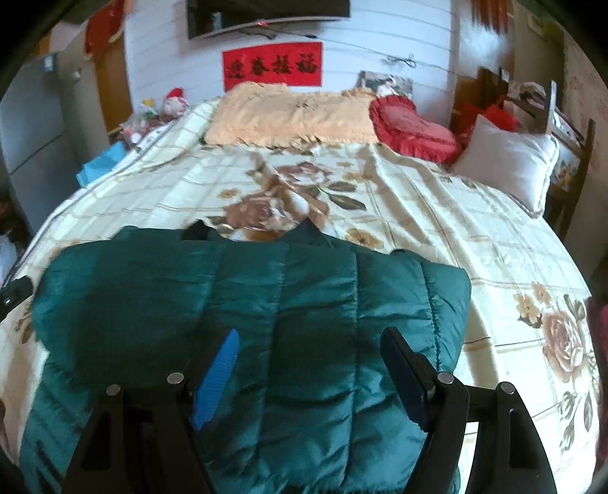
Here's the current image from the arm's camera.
**Question:** Give the pixel coordinates of a bed.
**Answer:** (437,213)

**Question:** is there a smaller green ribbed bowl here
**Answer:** no

**Question:** Would you say pixel (309,222) sits under 400 millimetres away from the camera?
**Answer:** yes

